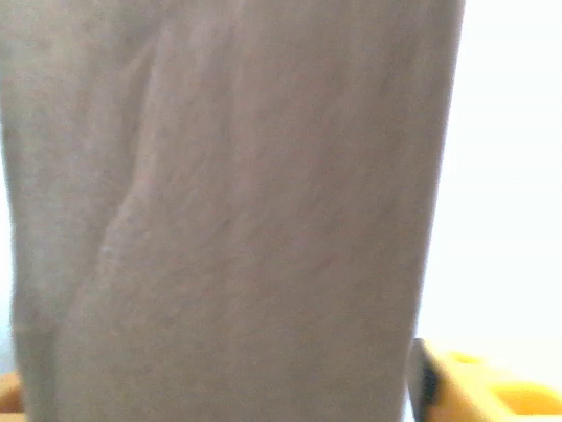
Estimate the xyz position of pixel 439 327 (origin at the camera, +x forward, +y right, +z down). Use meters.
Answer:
(0.254, 0.098, 0.072)

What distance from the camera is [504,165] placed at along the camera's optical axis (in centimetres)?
27.2

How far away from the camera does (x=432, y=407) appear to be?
0.261 ft

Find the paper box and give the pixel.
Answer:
[231, 165]

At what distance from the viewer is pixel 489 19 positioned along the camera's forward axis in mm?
218

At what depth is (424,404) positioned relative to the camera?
0.08 m

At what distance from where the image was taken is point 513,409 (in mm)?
74

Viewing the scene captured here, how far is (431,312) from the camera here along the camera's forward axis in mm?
243

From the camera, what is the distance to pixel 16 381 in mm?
71

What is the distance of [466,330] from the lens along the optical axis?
0.28 metres
